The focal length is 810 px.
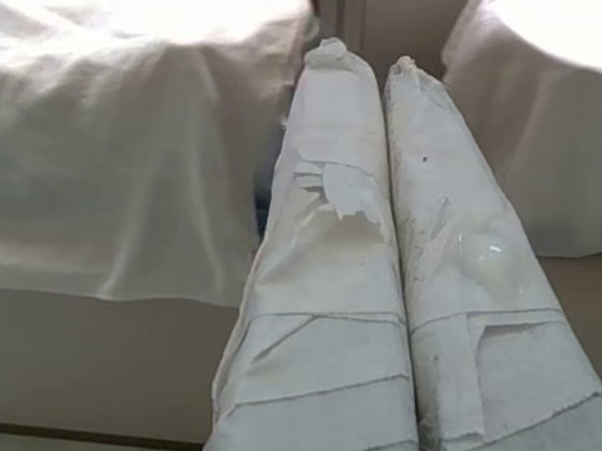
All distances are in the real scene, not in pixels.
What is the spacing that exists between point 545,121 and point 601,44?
9.4 centimetres

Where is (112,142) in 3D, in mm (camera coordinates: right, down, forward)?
(-199, -89, 859)

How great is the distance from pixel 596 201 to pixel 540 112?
0.123 metres

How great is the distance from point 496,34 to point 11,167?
540 mm

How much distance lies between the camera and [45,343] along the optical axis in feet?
3.349

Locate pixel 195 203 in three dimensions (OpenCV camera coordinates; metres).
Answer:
(-0.112, -0.025, 0.862)

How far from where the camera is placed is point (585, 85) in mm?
778

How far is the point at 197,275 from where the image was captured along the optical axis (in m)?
0.893

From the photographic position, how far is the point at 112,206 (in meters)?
0.886

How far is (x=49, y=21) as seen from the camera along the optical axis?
88.1 centimetres

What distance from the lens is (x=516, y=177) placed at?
84.2 centimetres

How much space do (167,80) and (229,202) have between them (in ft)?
0.476

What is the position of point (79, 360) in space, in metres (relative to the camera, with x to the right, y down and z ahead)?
(-0.279, 0.167, 1.045)

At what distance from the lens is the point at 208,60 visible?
2.692ft

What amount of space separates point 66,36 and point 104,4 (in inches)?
2.15

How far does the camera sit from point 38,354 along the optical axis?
104.3 cm

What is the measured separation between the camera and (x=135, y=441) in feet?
3.974
